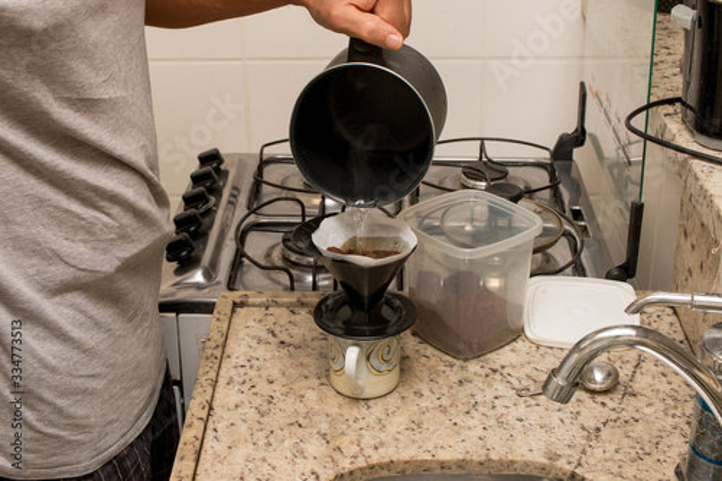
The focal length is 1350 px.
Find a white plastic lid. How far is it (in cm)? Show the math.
Position in the image: (573, 308)
Endpoints: (524, 315), (636, 298)
Size in pixels = sqrt((636 - 524)^2 + (315 - 298)^2) = 113 px
Physical size: about 13.2 cm
Depth = focal length * physical size / size in pixels = 1350 * 13.2 / 113 = 157.7 cm
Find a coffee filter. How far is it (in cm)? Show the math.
Position in the image: (371, 228)
Endpoints: (312, 234), (415, 239)
Size in pixels = sqrt((415 - 312)^2 + (239 - 234)^2) = 103 px
Physical size: about 11.2 cm
Depth = focal length * physical size / size in pixels = 1350 * 11.2 / 103 = 146.8 cm
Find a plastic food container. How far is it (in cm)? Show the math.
Position in the image: (470, 270)
Endpoints: (464, 358), (474, 191)
Size in pixels = sqrt((474 - 464)^2 + (358 - 191)^2) = 167 px
Physical size: about 18.8 cm
Depth = focal length * physical size / size in pixels = 1350 * 18.8 / 167 = 152.0 cm
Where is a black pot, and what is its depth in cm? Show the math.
Position in the image: (368, 124)
Endpoints: (324, 194), (416, 51)
Size in pixels = sqrt((416 - 324)^2 + (194 - 51)^2) = 170 px
Physical size: about 18.3 cm
Depth = focal length * physical size / size in pixels = 1350 * 18.3 / 170 = 145.3 cm
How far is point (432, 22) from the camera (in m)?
2.054
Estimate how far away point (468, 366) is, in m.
1.500
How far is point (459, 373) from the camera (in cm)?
148.7
